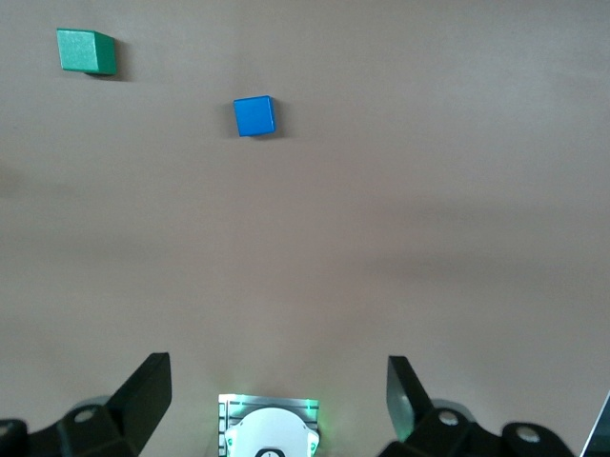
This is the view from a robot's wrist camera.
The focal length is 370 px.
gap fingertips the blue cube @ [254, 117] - 41.1 centimeters
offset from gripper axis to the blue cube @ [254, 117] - left: 5.9 centimeters; up: 17.4 centimeters
